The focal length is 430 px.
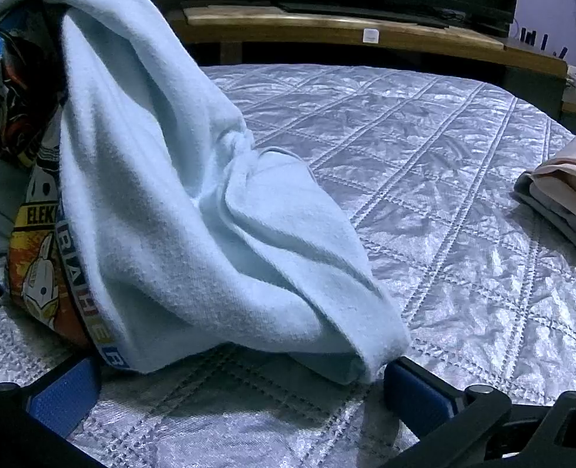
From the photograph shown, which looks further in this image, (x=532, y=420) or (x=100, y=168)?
(x=100, y=168)

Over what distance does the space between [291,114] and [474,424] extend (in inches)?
12.92

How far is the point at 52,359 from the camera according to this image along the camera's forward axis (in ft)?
0.485

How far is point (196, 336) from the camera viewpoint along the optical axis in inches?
5.03

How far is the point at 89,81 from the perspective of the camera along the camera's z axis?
0.131 meters

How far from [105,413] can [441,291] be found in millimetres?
156

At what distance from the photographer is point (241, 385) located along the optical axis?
0.149 meters

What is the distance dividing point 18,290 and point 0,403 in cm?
9.3

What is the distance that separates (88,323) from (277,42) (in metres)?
0.908

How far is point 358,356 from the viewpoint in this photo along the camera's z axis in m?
0.132

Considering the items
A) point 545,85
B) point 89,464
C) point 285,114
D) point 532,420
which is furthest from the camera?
point 545,85

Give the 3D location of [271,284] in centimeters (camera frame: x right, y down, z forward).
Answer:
(-0.5, 1.5, 12.7)

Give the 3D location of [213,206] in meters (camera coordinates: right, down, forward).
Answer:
(-0.026, -0.010, 0.151)

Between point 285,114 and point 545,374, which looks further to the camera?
point 285,114

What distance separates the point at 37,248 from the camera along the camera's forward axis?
15.1 centimetres

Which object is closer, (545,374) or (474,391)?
(474,391)

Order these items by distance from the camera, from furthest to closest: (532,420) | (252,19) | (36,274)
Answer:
(252,19)
(36,274)
(532,420)

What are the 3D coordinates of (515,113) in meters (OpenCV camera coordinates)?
(0.278, -0.148, 0.468)

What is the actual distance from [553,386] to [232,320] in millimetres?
141

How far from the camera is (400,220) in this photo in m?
0.247

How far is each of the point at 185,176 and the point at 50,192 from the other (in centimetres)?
5.6

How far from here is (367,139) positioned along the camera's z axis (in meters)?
0.340

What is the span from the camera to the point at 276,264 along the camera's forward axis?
0.436 feet
